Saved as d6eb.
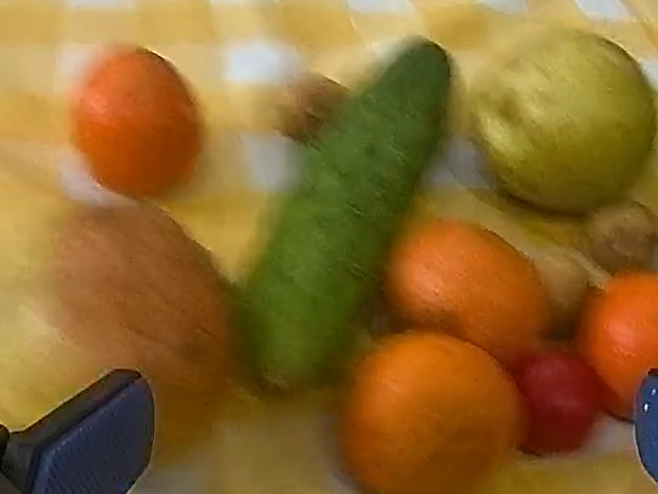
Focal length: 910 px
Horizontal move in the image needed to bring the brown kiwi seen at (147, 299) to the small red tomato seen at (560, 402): right.
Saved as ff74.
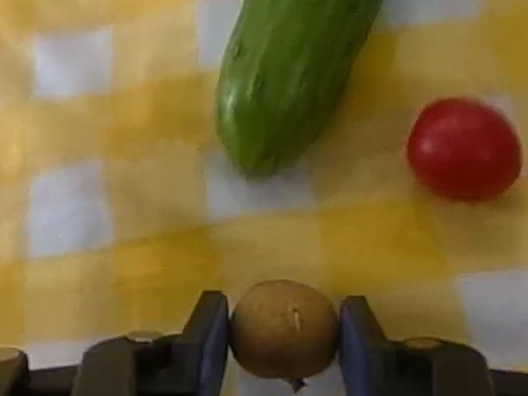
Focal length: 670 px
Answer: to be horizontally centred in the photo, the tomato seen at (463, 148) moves left.
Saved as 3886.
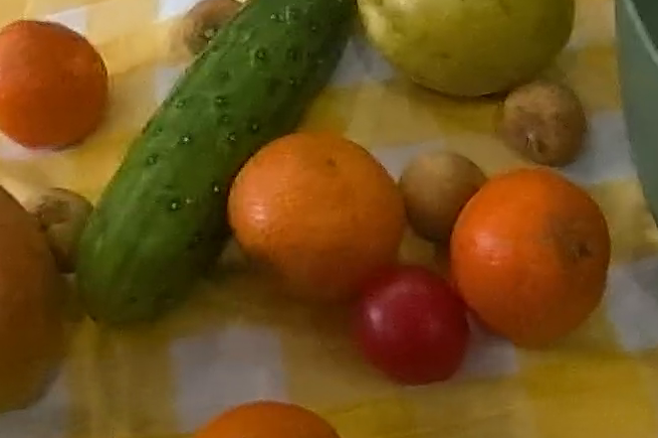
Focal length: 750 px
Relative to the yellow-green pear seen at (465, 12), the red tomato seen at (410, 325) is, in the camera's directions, 2.1 cm left, 8.7 cm down and 1.5 cm back.
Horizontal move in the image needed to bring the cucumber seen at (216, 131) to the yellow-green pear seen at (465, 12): right.
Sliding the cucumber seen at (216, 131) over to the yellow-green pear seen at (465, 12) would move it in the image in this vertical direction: up.
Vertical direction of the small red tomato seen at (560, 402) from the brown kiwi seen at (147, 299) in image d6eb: down
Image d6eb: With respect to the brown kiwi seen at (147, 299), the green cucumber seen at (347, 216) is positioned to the right in the frame.
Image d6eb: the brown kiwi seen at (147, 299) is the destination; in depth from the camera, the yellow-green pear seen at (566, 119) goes closer
